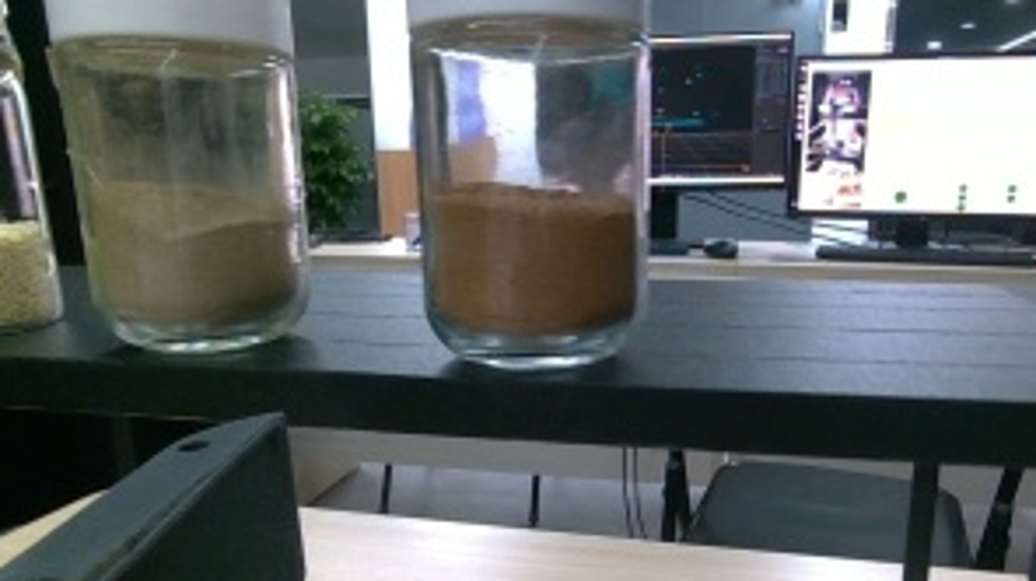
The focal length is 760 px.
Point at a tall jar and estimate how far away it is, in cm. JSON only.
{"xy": [526, 40], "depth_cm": 16.4}
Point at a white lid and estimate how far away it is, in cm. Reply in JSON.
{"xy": [593, 5], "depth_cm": 16.5}
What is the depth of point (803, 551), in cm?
100.2
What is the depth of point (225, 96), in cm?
19.7
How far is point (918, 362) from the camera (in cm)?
20.0
